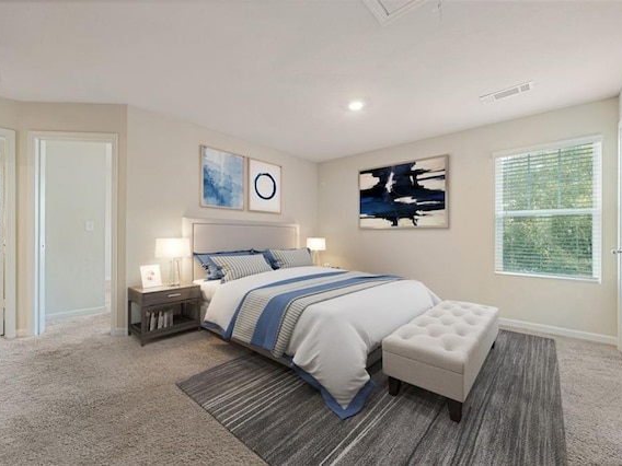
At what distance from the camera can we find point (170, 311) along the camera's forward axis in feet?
10.2

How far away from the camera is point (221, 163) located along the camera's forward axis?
13.1ft

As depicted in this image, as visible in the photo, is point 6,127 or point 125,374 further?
point 6,127

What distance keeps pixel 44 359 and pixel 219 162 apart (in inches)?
109

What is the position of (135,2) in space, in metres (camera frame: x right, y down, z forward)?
(-1.07, -1.40, 1.73)

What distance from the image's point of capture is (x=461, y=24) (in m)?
1.96

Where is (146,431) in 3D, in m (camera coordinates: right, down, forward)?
(-0.93, 1.12, 1.60)

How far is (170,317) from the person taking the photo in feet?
10.1

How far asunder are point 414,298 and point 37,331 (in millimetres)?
3954

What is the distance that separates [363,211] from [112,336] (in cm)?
384

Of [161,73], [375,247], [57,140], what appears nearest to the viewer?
[161,73]

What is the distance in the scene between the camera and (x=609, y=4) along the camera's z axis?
71.8 inches

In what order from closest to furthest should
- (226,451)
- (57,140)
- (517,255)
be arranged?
(226,451) < (57,140) < (517,255)

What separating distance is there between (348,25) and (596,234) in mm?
3314

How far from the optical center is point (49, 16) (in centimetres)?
183

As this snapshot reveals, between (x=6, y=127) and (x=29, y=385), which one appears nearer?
(x=29, y=385)

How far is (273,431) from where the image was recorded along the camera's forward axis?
1.63 metres

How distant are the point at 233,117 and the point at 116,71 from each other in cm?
125

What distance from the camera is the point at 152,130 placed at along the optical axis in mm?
3294

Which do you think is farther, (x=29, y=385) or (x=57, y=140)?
(x=57, y=140)

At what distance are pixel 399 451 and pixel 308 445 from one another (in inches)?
18.4

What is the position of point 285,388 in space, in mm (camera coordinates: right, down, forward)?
(-188, 1121, 2072)

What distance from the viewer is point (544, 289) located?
11.1 feet
